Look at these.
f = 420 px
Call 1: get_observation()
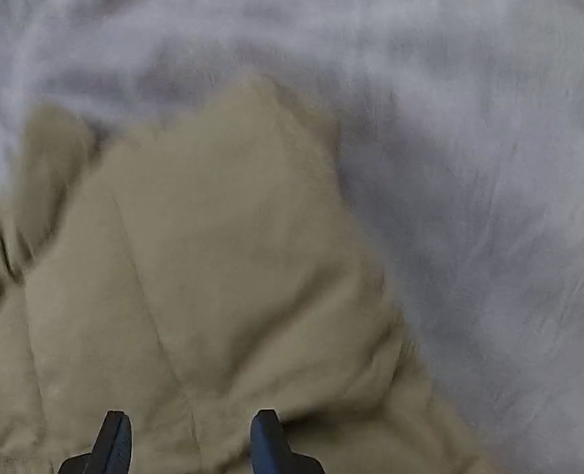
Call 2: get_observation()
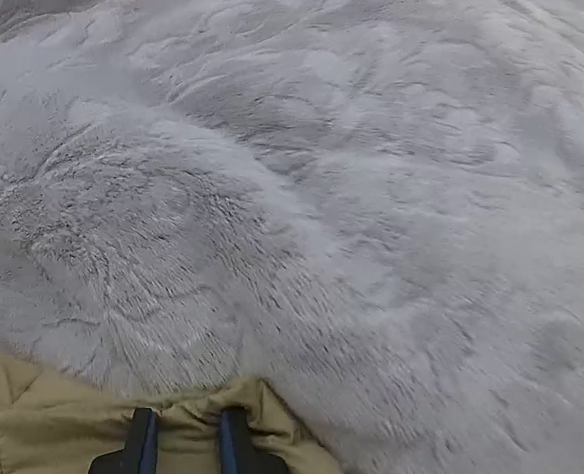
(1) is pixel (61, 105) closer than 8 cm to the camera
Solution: No
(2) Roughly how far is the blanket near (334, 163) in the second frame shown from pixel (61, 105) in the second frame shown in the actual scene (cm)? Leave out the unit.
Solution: 12.0
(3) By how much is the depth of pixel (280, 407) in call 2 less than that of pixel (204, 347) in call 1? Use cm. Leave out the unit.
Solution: 5.8
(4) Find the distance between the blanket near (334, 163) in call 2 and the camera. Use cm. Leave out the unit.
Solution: 13.9
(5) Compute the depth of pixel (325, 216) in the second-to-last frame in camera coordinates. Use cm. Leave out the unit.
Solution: 17.1
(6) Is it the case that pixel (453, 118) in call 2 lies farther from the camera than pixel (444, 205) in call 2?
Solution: Yes
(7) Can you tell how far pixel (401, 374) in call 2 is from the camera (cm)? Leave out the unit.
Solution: 9.8
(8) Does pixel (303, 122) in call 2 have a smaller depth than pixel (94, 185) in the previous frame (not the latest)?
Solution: Yes
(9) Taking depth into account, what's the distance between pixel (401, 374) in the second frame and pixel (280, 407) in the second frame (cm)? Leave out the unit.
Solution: 3.3
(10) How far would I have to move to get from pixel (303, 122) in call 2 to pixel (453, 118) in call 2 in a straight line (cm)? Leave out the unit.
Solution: 5.9
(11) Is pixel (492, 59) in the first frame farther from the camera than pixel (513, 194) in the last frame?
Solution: Yes
